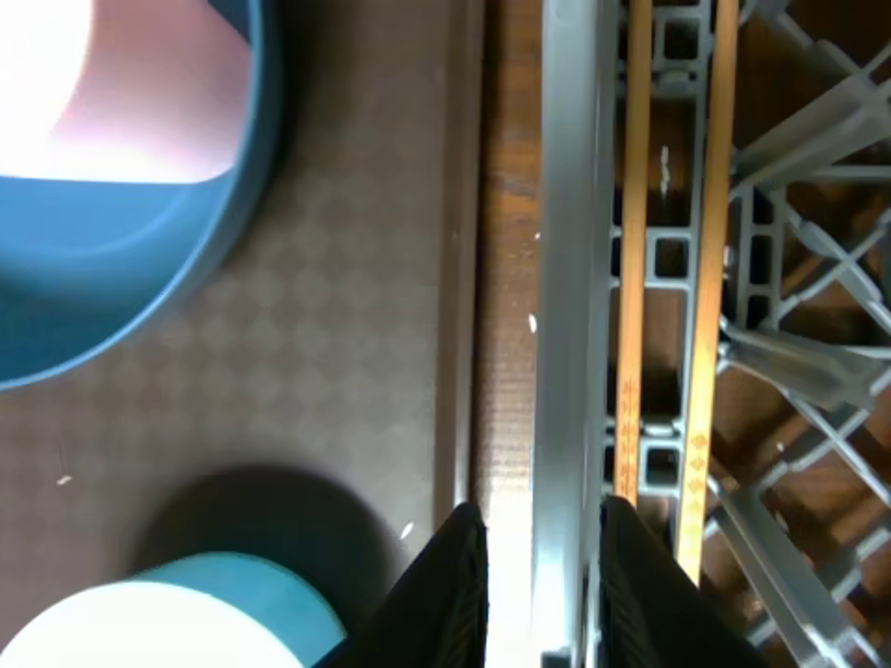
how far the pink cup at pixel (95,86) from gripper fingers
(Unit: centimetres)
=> Something like 13.7 cm.
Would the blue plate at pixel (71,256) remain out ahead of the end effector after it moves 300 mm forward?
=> no
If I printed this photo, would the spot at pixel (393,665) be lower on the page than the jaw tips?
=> Yes.
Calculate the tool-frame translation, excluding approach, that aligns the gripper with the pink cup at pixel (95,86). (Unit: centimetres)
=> The gripper should go 9.7 cm to the left and 6.6 cm up.
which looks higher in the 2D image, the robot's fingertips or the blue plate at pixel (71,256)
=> The blue plate at pixel (71,256) is higher in the 2D image.
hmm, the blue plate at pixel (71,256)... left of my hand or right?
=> My answer: left.
